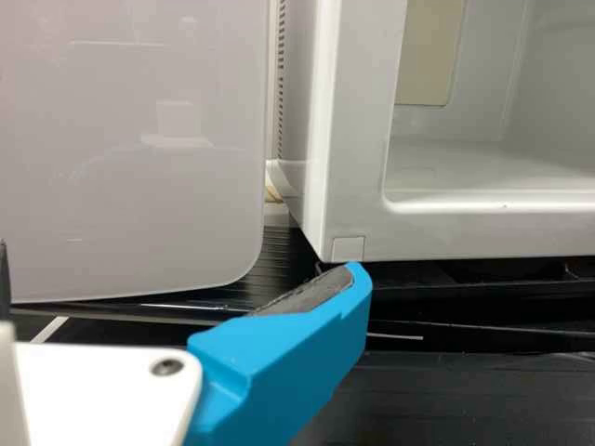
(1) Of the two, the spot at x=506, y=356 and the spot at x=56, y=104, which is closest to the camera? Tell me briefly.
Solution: Should be the spot at x=56, y=104.
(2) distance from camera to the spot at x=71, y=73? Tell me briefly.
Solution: 21.8 cm or so.
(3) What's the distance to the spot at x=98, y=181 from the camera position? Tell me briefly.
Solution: 23.7 cm from the camera.
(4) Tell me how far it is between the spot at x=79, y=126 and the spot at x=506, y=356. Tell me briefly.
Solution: Close to 28.5 cm.
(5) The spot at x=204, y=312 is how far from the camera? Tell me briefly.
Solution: I'd estimate 26.7 cm.
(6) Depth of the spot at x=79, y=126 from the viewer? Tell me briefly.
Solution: Around 22.7 cm.
